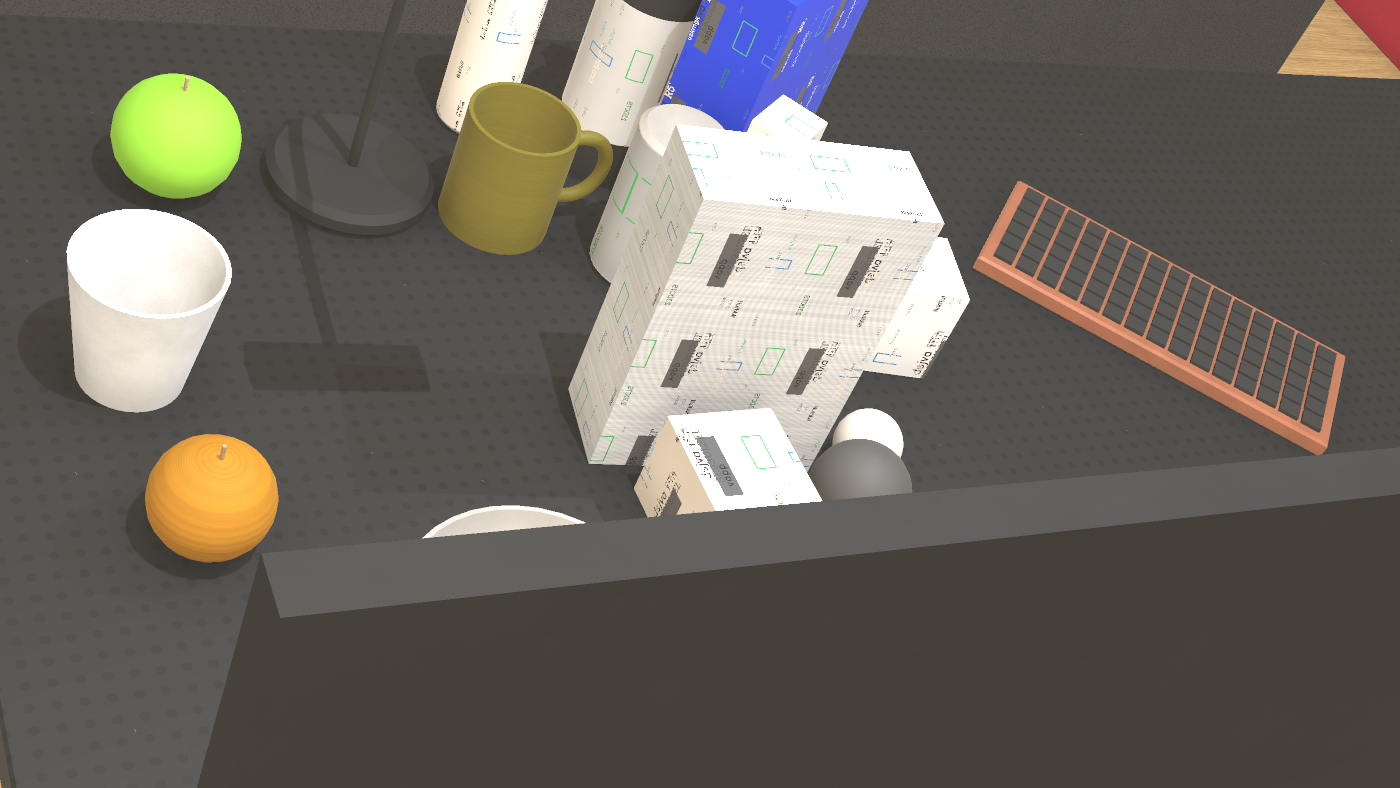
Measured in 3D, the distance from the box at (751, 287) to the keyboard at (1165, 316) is 0.509 metres.
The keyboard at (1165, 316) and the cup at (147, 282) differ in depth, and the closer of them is the cup.
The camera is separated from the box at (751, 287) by 1.081 metres.
